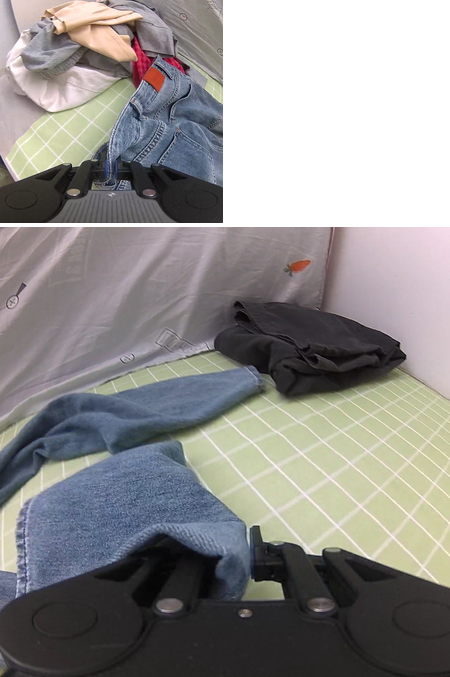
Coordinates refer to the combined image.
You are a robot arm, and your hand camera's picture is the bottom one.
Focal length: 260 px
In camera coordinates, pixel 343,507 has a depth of 23.0 cm.
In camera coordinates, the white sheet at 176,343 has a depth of 50.7 cm.
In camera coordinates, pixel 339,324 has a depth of 44.3 cm.
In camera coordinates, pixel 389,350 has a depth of 40.5 cm.
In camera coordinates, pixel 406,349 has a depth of 43.8 cm.
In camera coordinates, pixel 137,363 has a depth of 48.4 cm.
